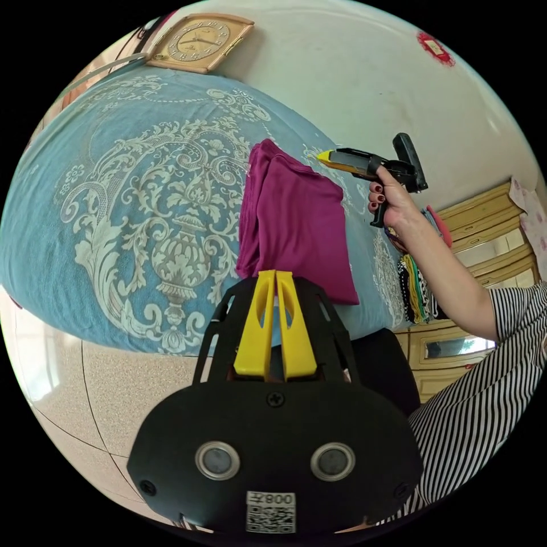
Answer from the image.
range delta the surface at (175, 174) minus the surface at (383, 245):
-66 cm
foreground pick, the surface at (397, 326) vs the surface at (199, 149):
the surface at (199, 149)
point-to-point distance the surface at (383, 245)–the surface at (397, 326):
52 cm
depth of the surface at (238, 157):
36 cm
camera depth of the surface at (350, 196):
76 cm
